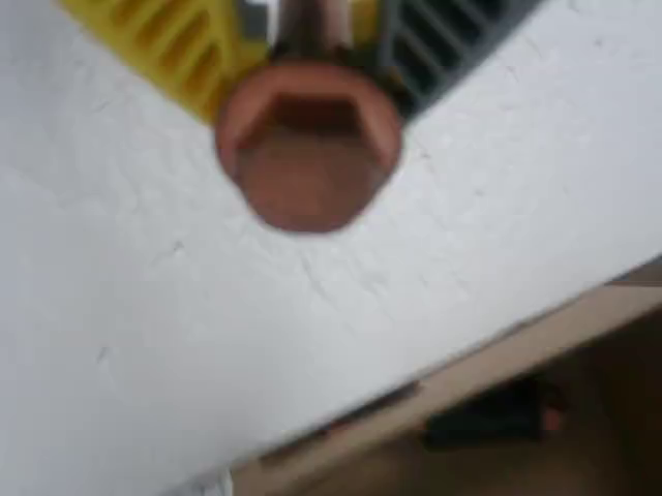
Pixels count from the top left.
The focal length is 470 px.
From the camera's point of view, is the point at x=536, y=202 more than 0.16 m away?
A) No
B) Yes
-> B
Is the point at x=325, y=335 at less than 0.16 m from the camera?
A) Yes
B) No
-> B
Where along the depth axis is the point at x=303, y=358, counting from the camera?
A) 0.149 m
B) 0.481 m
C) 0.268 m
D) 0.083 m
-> C
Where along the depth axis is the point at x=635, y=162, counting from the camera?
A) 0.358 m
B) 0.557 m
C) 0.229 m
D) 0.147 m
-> C
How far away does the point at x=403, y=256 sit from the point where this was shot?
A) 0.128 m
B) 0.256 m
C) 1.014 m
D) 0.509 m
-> B
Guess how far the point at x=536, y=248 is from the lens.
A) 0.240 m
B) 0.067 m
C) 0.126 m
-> A
